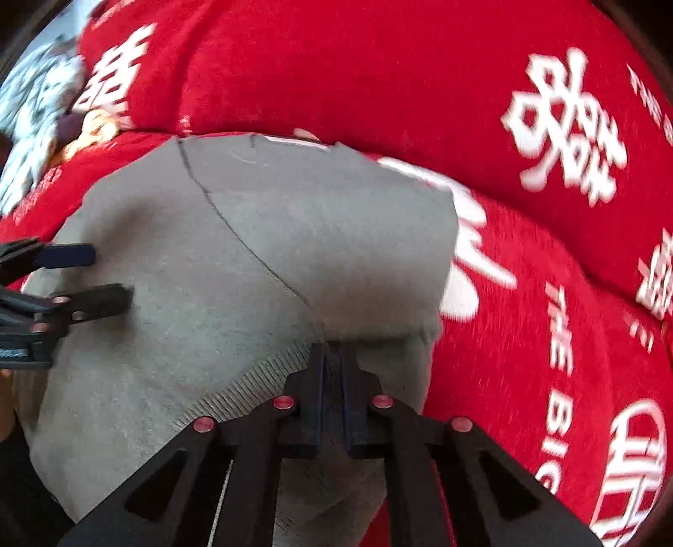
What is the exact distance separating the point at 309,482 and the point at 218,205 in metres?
0.20

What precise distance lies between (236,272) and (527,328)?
0.694 feet

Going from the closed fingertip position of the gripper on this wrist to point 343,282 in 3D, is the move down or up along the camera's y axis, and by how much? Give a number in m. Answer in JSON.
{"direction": "up", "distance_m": 0.039}

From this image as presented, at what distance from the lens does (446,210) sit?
8.07 inches

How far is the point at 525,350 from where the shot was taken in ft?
0.47

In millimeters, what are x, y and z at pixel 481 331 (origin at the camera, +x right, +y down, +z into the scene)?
(101, 30, 150)

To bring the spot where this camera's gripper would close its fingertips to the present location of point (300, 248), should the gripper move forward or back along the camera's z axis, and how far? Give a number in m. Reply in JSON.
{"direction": "forward", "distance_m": 0.033}

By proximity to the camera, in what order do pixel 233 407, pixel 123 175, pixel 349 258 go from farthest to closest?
pixel 123 175 > pixel 349 258 > pixel 233 407

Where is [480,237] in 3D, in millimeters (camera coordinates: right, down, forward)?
(147, -49, 218)

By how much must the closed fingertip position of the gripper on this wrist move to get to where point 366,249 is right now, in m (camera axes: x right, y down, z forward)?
(0.023, -0.061, 0.037)

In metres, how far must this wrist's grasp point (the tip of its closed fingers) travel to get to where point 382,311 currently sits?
0.04

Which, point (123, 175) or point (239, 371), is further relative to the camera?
point (123, 175)

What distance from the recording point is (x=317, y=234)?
0.567 feet

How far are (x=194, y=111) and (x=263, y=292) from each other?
0.40 metres

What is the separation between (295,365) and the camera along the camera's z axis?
0.12 m

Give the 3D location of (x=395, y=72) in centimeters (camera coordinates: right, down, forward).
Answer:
(7.0, -22.7, 19.8)

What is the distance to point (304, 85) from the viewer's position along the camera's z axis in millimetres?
242

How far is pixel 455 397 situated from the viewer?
0.12 m

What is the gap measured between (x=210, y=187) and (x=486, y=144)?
29.3 centimetres

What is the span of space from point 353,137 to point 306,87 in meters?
0.09

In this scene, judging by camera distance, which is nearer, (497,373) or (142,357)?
(142,357)

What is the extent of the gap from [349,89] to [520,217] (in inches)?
10.31

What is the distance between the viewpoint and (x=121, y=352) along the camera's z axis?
4.22 inches

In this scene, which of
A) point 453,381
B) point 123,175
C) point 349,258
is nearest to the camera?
point 453,381

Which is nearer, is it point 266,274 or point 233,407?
point 233,407

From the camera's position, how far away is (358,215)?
0.620 feet

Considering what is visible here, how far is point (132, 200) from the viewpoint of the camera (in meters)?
0.19
